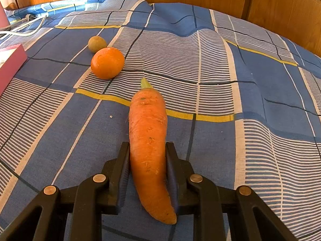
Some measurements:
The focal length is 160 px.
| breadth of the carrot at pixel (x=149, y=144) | 2.4 cm |
